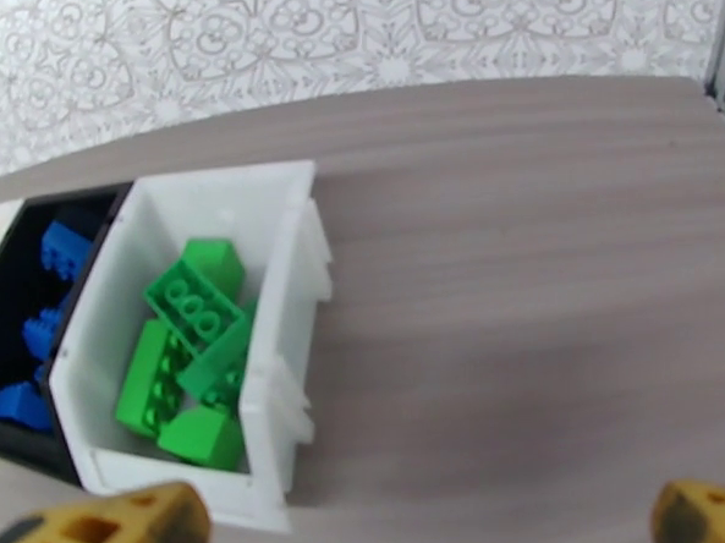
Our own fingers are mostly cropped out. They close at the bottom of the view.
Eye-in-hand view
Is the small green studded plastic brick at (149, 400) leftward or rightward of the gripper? left
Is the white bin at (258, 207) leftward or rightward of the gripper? left
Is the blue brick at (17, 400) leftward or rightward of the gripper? left
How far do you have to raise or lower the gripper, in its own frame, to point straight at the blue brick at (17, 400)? down 2.9 inches
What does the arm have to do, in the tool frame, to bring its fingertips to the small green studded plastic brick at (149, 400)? left 5.9 inches, then down 3.2 inches, then forward 4.4 inches
